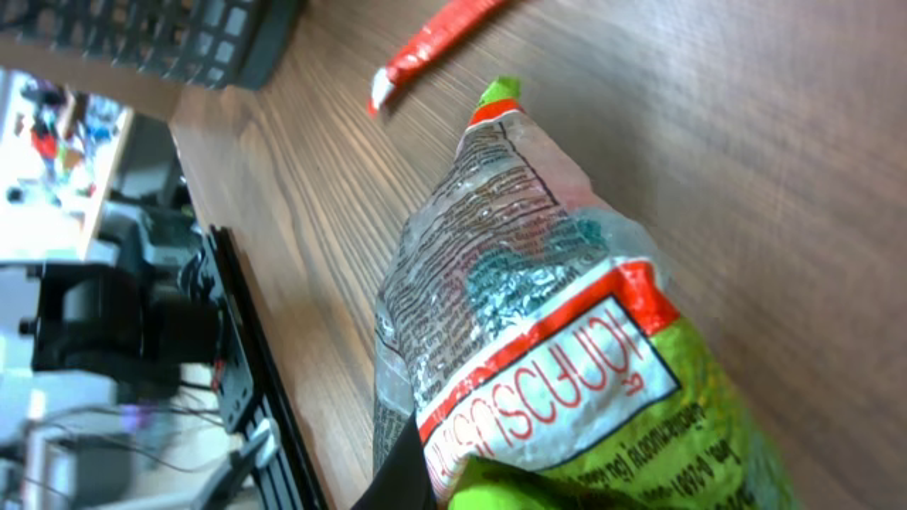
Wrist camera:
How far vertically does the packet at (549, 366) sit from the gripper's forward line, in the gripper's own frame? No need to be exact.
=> Up 1 inch.
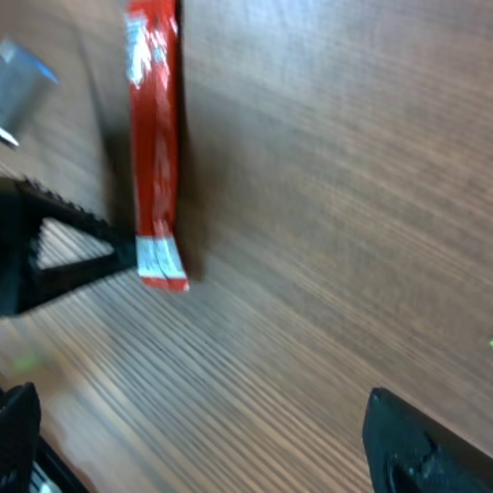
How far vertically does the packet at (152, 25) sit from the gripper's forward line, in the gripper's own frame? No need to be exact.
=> Up 3 inches.
